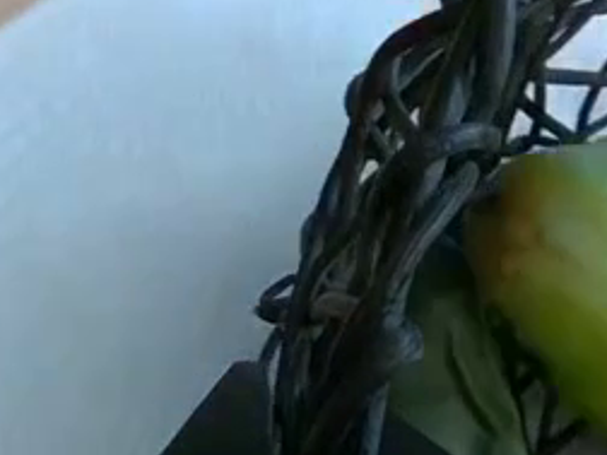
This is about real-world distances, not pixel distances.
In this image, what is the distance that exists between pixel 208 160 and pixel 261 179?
1.5 cm

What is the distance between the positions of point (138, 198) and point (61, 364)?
0.148 feet

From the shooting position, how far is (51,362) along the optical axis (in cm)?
17.1

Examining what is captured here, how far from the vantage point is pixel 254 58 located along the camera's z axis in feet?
0.720

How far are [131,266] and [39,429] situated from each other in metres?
0.044

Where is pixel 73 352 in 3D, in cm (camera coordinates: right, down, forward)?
(-5.3, 2.9, 17.3)

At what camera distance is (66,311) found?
0.576 feet

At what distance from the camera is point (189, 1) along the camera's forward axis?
0.219 metres

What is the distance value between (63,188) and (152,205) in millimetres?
22

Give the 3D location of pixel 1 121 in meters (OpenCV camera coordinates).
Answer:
(-0.073, -0.026, 0.185)

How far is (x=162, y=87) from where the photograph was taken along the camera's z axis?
20.5cm

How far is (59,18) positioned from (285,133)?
6.7 cm

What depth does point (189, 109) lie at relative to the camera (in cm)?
20.5

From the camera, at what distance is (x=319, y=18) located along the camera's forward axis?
233 mm

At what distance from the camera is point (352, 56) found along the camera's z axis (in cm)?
23.1

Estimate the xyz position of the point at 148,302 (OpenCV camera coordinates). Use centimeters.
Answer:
(-3.7, 1.8, 18.2)

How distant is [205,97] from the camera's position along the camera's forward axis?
20.9cm

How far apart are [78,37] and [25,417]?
9.9 cm
